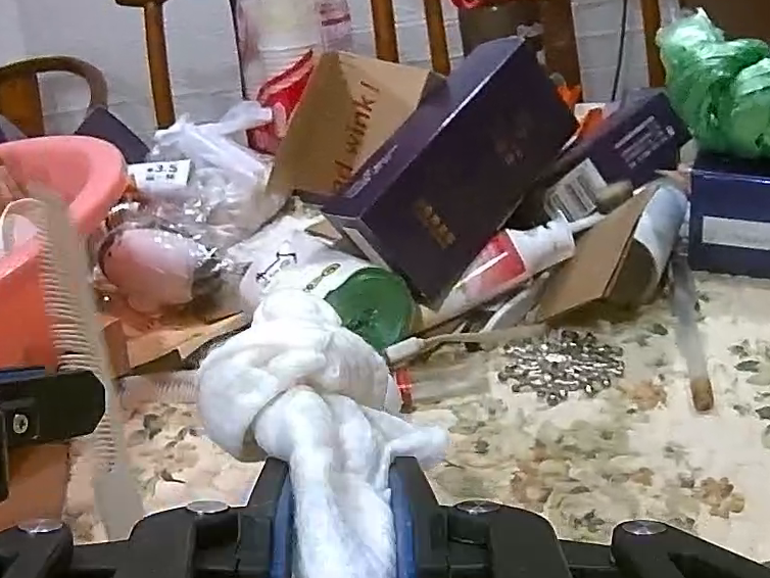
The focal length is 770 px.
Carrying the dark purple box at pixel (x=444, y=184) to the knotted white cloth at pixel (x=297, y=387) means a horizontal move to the left in the frame.
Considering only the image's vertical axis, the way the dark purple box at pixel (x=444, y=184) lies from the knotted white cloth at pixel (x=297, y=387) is up.
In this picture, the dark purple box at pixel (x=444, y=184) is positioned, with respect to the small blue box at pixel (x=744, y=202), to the left.
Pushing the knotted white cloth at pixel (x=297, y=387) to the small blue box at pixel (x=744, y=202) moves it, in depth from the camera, farther
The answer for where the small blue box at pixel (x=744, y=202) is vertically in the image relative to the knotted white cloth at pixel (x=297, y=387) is up.
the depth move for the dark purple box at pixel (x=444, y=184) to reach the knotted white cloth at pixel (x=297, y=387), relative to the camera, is closer
